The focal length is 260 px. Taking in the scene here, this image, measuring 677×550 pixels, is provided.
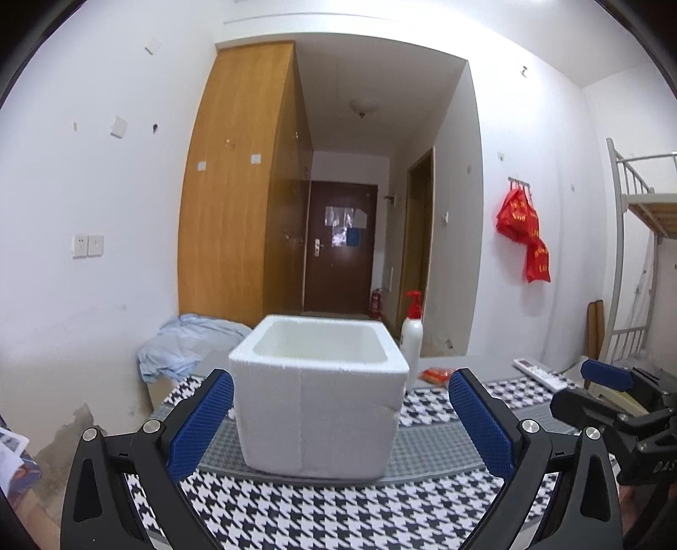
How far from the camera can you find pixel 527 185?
1.308m

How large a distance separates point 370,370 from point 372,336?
0.132m

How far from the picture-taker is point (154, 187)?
1036mm

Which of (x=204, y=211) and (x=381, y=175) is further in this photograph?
(x=381, y=175)

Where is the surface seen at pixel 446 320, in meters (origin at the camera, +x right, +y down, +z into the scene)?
(0.785, 0.193, 1.814)

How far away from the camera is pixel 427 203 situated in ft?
7.954

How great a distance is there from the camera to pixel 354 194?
3.825 m

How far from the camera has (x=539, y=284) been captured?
56.20 inches

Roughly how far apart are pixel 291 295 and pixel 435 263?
4.936 feet

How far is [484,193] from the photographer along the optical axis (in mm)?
1314

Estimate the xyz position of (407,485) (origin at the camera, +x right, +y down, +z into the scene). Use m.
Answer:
(0.082, 0.236, 0.249)

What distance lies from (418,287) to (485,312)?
1494 mm

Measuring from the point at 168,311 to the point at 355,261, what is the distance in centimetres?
302.0

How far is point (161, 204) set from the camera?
1136 mm

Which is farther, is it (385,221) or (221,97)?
(385,221)

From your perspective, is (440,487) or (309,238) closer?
(440,487)

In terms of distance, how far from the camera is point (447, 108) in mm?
1642

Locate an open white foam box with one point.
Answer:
[317, 394]
